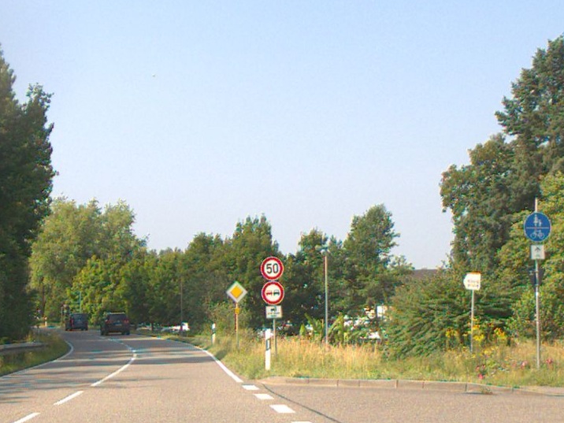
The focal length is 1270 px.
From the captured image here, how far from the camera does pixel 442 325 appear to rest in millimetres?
37656

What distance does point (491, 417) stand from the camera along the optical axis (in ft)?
53.8

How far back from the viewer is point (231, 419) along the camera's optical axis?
16539 millimetres

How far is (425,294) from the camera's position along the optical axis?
38.6 meters

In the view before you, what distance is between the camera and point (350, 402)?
19.1m

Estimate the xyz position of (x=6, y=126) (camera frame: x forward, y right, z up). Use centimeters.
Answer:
(6889, -1501, 444)

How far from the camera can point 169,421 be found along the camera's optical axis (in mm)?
16572

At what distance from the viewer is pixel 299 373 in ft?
80.8

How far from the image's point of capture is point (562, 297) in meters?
40.8

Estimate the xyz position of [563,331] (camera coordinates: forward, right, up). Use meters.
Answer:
(36.07, 7.86, -3.21)

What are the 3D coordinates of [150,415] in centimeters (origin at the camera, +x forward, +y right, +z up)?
(1756, -184, -272)

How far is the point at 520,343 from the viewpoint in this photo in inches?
1298
